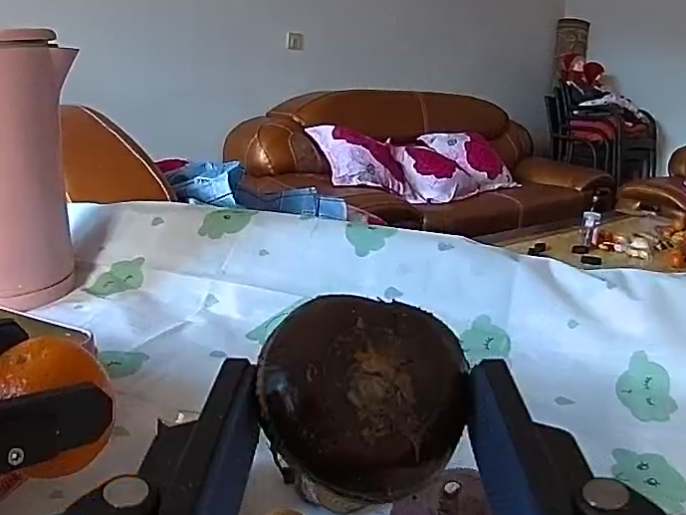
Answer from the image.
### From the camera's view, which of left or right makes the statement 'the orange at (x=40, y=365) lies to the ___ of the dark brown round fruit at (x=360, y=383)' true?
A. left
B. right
A.

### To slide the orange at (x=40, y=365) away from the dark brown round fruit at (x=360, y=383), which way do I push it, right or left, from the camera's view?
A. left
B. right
A.

